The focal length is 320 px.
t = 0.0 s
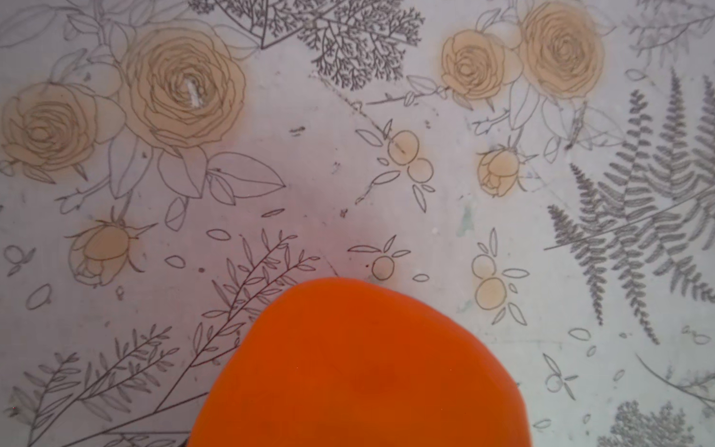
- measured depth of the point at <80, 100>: 99mm
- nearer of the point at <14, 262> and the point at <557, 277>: The point at <14, 262>
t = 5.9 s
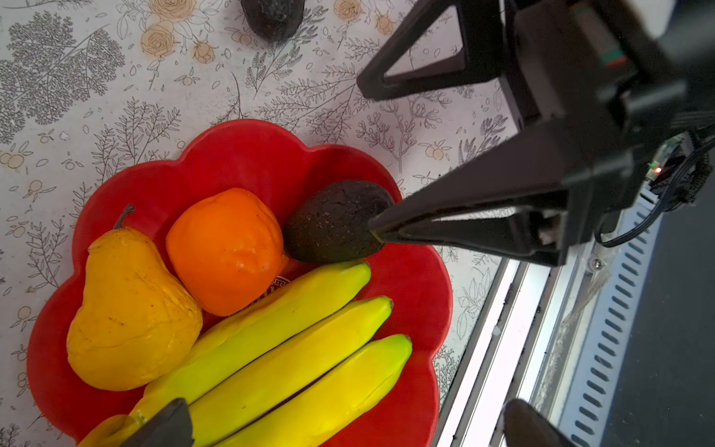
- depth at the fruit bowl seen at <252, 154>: 234mm
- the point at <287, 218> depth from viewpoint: 243mm
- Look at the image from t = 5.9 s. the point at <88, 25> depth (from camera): 274mm
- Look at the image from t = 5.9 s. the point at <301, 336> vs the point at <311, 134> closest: The point at <301, 336>
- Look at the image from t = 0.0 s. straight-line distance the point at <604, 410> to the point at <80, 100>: 210mm
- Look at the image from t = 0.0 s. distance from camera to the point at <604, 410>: 125mm
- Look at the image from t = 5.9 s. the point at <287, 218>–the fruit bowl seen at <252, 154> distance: 50mm
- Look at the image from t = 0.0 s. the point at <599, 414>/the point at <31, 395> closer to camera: The point at <31, 395>
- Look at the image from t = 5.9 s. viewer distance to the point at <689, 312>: 308mm
